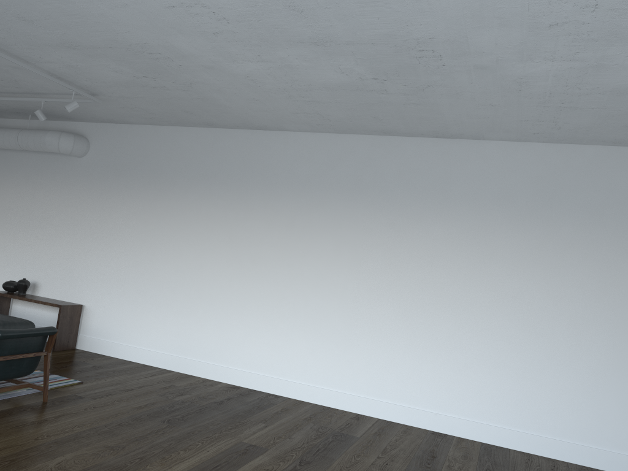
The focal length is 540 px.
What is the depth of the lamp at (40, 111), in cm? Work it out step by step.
Edge pixels: (42, 100), (45, 119)
True size ≈ 23.9 cm
Apparent size = √((45 - 42)² + (119 - 100)²) = 19 px
Distance from the camera = focal length · true size / apparent size = 540 · 23.9 / 19 = 679.3 cm
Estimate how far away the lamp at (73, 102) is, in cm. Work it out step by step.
Edge pixels: (74, 91), (65, 108)
True size ≈ 21.9 cm
Apparent size = √((74 - 65)² + (108 - 91)²) = 19 px
Distance from the camera = focal length · true size / apparent size = 540 · 21.9 / 19 = 622.4 cm
